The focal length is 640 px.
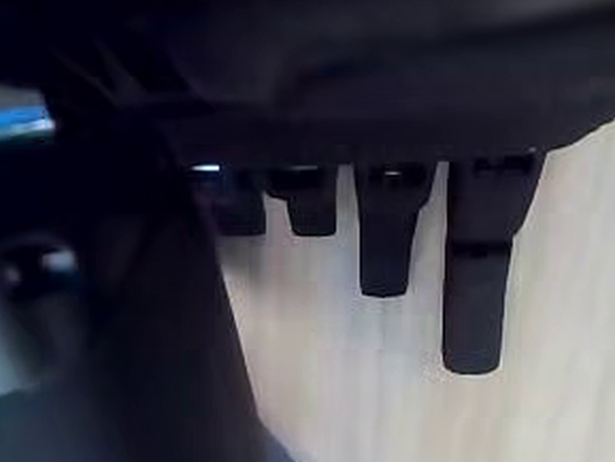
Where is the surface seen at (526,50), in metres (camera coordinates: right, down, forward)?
(0.019, -0.015, 0.057)

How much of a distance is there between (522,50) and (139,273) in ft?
0.12

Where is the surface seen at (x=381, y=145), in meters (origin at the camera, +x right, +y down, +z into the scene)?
(0.009, -0.009, 0.075)

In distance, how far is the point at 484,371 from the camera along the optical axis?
5.19 inches

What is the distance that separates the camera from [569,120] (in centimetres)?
7.0

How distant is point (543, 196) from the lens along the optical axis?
12.6 centimetres

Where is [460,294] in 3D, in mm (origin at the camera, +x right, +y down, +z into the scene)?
(29, 12, 120)

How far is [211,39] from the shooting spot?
53mm

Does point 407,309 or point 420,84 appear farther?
point 407,309

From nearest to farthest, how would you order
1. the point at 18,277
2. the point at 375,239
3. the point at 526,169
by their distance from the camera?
1. the point at 18,277
2. the point at 526,169
3. the point at 375,239

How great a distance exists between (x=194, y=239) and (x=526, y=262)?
86 mm

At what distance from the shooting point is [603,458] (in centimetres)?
12.7

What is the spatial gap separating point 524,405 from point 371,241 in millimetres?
51

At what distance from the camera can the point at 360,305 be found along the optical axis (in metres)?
0.17

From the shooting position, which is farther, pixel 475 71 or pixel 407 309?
pixel 407 309

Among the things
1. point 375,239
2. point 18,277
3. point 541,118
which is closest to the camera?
point 18,277

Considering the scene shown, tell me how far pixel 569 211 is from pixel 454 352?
3.5 cm

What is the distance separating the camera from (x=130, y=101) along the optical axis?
5.8 centimetres

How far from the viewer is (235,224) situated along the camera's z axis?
0.13 meters

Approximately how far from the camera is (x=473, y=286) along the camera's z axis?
12.0 centimetres

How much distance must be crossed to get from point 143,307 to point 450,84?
34mm

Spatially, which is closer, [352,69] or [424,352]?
[352,69]

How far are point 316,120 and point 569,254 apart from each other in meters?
0.08
